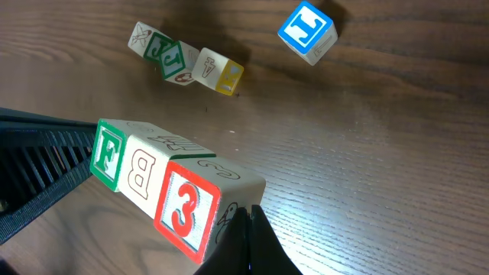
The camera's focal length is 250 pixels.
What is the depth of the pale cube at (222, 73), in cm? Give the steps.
Actual span: about 4.1 cm
Endpoints: (196, 62), (238, 81)
Span in the image = sqrt((238 - 196)^2 + (81 - 62)^2) = 46 px
Depth = focal length * actual span / span in the image = 250 * 4.1 / 46 = 22.3 cm
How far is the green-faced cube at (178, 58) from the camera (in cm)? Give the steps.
Actual span: about 3.8 cm
Endpoints: (174, 81), (182, 42)
Span in the image = sqrt((182 - 174)^2 + (81 - 42)^2) = 40 px
Depth = focal length * actual span / span in the image = 250 * 3.8 / 40 = 23.8 cm
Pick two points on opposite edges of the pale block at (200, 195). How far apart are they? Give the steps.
Actual span: about 4.0 cm
Endpoints: (164, 235), (232, 163)
Span in the image = sqrt((232 - 164)^2 + (235 - 163)^2) = 99 px
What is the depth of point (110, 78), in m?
0.326
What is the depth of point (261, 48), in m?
0.225
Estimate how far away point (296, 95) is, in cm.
21.0
